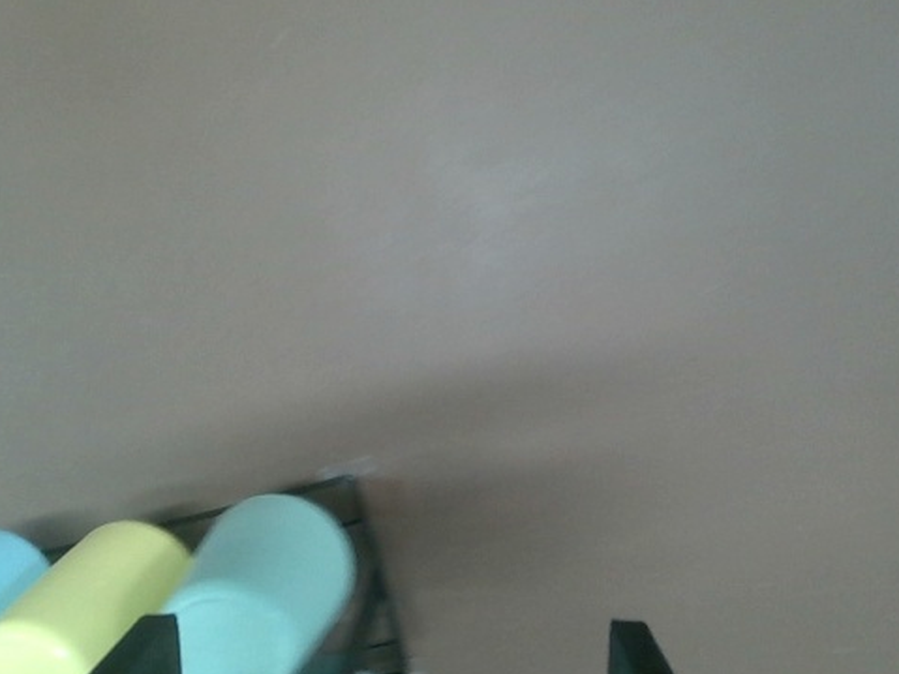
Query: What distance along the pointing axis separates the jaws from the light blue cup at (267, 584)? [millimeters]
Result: 124 millimeters.
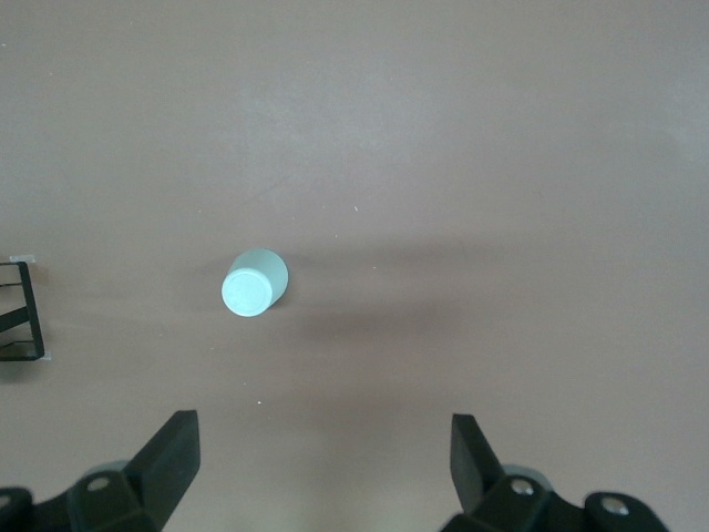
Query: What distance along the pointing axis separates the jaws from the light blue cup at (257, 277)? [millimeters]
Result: 313 millimeters.
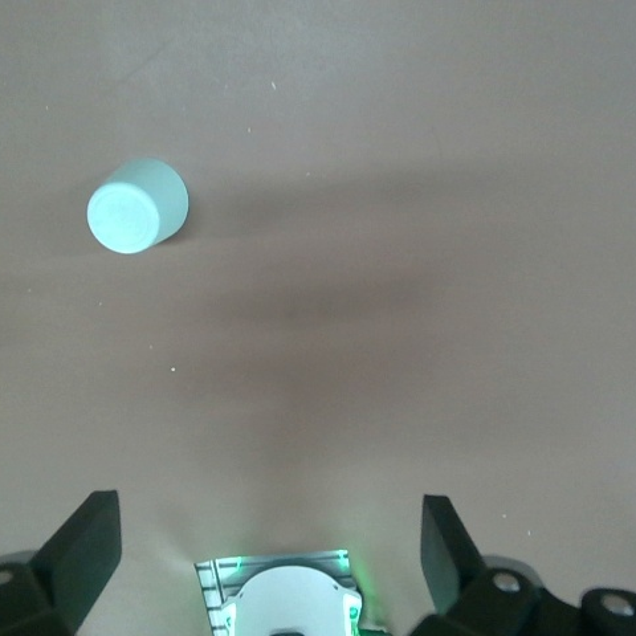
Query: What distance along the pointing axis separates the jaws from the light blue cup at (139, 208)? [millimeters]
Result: 247 millimeters.
